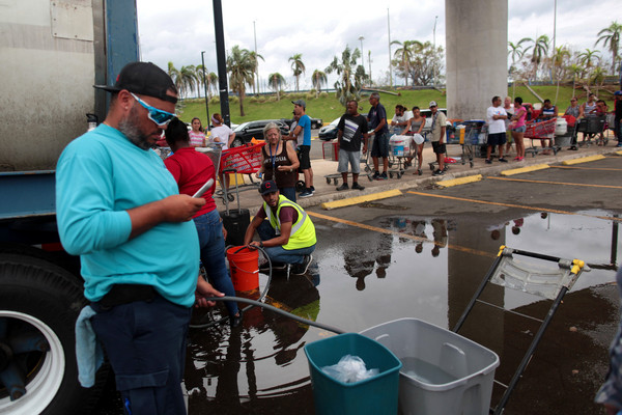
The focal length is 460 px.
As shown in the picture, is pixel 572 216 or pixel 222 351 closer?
pixel 222 351

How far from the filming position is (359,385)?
2104mm

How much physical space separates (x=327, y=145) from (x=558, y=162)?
11.7 meters

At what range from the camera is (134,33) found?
3080mm

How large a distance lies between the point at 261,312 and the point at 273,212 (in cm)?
127

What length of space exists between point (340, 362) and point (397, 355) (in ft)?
1.82

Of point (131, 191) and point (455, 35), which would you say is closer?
point (131, 191)

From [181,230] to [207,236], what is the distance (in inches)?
78.5

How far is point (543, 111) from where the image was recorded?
634 inches

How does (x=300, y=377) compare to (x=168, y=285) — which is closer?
(x=168, y=285)

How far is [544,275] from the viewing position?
8.91 ft

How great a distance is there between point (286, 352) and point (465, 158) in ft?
41.3

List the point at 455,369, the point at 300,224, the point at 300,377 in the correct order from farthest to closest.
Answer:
the point at 300,224 → the point at 300,377 → the point at 455,369

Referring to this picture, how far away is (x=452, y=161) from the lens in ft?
43.1

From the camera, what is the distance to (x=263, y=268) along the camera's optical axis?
5613mm

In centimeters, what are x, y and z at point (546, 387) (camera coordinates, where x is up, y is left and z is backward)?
(-120, -157, -303)

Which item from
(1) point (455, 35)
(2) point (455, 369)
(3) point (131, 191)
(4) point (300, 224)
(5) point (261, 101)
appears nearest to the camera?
(3) point (131, 191)

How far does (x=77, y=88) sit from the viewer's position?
2.76 meters

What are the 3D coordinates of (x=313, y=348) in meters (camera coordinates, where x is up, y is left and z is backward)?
(-0.76, -0.01, -2.48)

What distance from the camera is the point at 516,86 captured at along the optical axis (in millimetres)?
62312

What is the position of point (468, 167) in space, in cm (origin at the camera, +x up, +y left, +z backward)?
(112, -440, -1277)

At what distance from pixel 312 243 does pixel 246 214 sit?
50.3 inches

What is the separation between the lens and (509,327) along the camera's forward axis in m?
3.89
